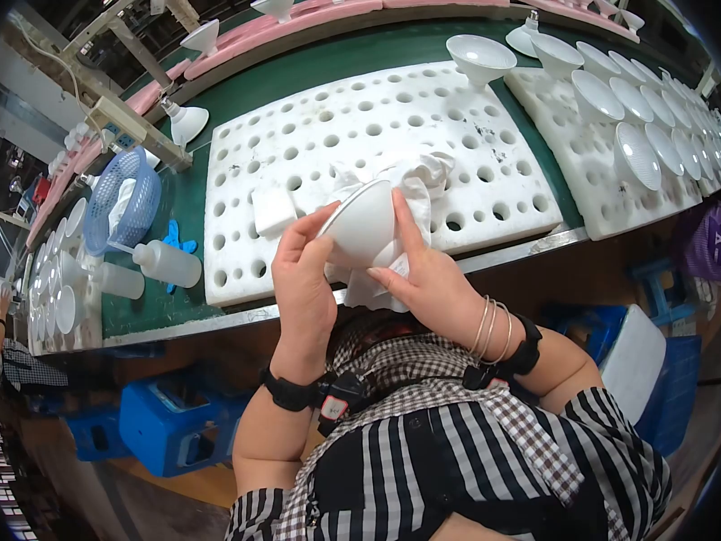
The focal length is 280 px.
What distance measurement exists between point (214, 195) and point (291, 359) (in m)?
0.332

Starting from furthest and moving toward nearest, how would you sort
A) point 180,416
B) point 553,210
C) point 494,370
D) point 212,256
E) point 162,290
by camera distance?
point 180,416
point 162,290
point 212,256
point 553,210
point 494,370

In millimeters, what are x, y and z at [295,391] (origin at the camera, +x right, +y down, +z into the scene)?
(-65, 123, 257)

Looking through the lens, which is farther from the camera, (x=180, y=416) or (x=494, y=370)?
(x=180, y=416)

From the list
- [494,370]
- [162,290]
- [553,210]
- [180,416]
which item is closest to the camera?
[494,370]

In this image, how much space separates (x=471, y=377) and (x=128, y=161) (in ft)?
2.808

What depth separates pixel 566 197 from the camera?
355 millimetres

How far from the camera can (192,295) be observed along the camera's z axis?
429 millimetres

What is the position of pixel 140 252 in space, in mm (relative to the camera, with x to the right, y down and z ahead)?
(-326, -26, 314)

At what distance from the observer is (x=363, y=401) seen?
363mm

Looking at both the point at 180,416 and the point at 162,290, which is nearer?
the point at 162,290

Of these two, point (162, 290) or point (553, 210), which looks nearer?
point (553, 210)

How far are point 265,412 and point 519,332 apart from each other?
28.1 centimetres

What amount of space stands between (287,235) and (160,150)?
1.408 feet

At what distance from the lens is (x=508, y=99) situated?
0.408 meters

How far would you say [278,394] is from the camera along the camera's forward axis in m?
0.257

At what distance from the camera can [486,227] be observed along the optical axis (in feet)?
1.107

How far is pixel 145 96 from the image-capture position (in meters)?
0.488

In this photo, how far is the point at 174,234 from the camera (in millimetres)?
458

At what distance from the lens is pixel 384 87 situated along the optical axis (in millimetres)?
415

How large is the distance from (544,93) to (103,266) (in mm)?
918

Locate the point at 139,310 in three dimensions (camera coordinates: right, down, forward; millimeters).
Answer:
(-470, 88, 445)

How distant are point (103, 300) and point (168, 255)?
40.5 cm
